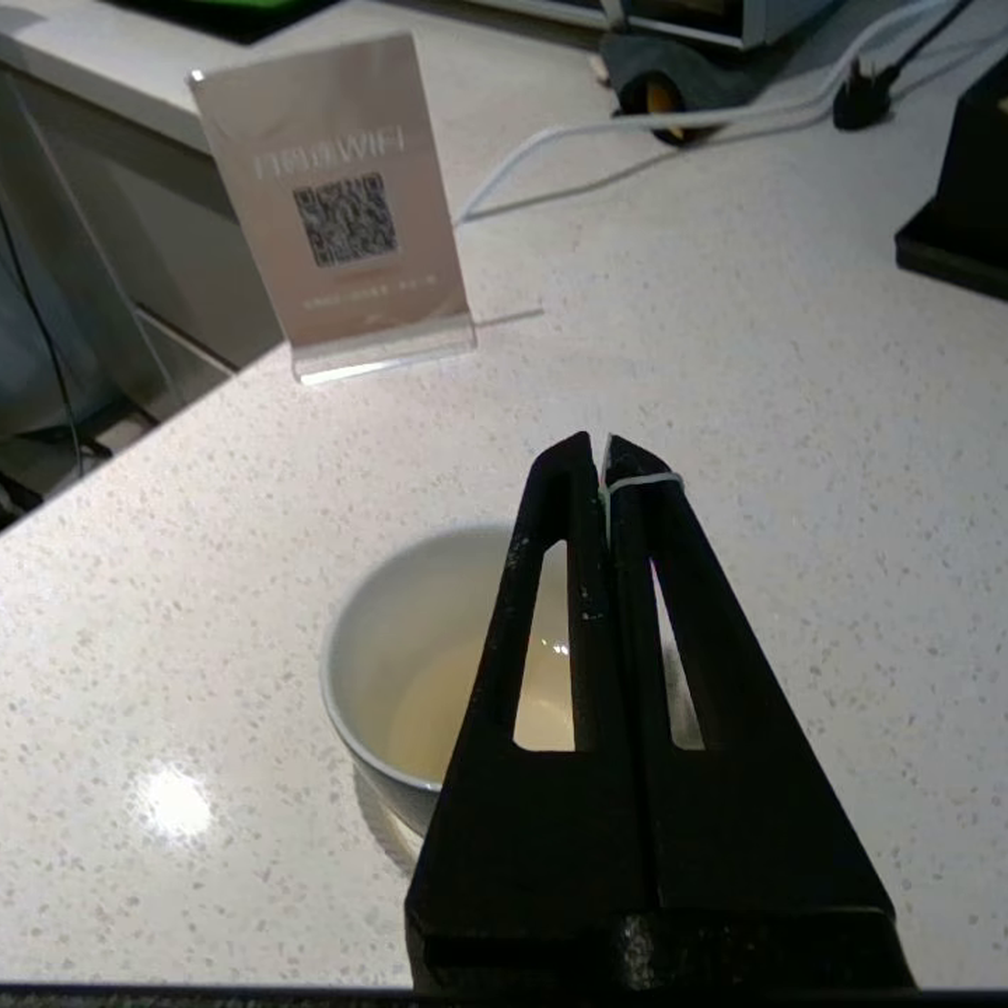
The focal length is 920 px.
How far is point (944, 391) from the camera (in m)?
0.42
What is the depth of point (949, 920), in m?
0.28
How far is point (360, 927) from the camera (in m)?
0.29
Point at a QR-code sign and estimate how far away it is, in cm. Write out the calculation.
Pixel: (347, 221)
Edge pixels: (305, 230), (388, 210)
Apparent size = √((388 - 305)² + (230 - 210)²) = 85 px
Actual size ≈ 4.0 cm
Depth = focal length × actual size / apparent size = 920 × 4.0 / 85 = 43.3 cm
